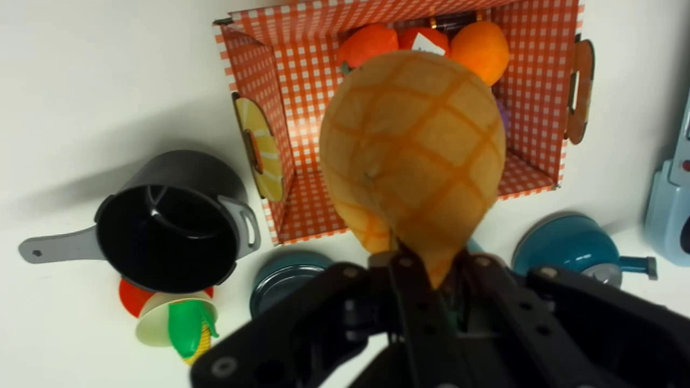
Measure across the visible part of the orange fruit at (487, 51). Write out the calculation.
Physical size ≈ 5.1 cm
Edge pixels: (460, 31), (506, 66)
Apparent size = √((506 − 460)² + (66 − 31)²) = 58 px
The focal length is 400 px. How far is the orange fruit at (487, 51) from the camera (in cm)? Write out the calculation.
Distance from the camera = focal length × physical size ÷ apparent size = 400 × 5.1 ÷ 58 = 35.2 cm
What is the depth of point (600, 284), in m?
0.12
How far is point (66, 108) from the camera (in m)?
0.35
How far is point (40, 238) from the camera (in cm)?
33.5
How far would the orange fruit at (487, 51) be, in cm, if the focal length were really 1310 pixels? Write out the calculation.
Distance from the camera = focal length × physical size ÷ apparent size = 1310 × 5.1 ÷ 58 = 115.2 cm
